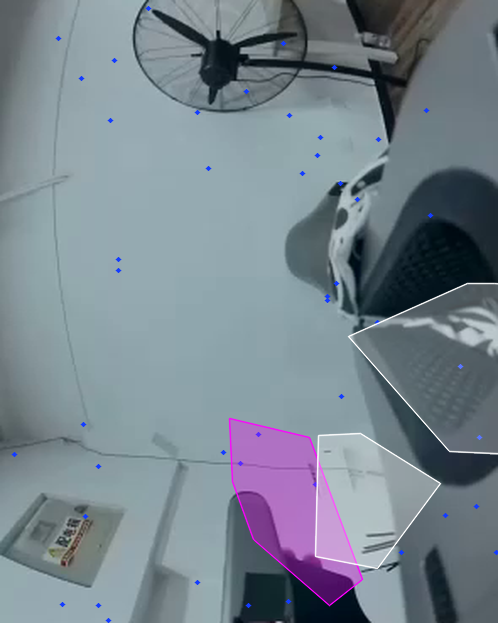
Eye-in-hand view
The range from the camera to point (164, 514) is 3.5 ft.
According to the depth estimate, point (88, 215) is 4.3 ft from the camera.
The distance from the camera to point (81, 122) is 4.1 ft.
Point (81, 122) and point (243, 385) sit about 6.5 ft from each other.
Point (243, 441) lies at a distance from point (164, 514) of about 2.1 ft.
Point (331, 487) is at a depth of 4.1 ft.
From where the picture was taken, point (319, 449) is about 5.0 ft away.
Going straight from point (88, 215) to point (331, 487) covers 7.0 ft.
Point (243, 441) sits 5.0 ft from the camera.
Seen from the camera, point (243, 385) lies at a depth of 4.9 ft.
